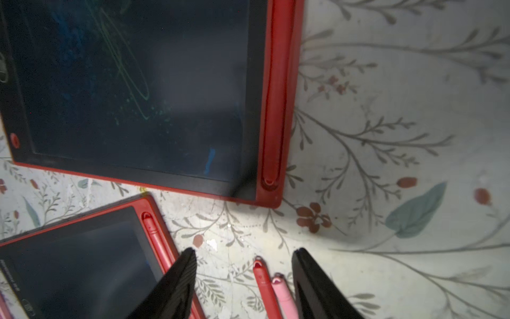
**Question:** Does the end effector have to travel left to line up with the loose red stylus @ (263, 286)? True or false?
**Answer:** false

**Question:** how far from the pink stylus @ (284, 296) are the gripper tips right now
Report lengths in m. Tell me briefly.
**Answer:** The gap from the gripper tips to the pink stylus @ (284, 296) is around 0.048 m.

**Question:** What is the distance that the fingertips are from the red-framed writing tablet @ (132, 82)? Report lengths in m. Tell me briefly.
**Answer:** Straight-line range from the fingertips to the red-framed writing tablet @ (132, 82): 0.118 m.

**Question:** How much more forward travel do the fingers need to be level with the loose red stylus @ (263, 286)? Report lengths in m. Tell me briefly.
**Answer:** The axial distance from the jaws to the loose red stylus @ (263, 286) is 0.007 m.

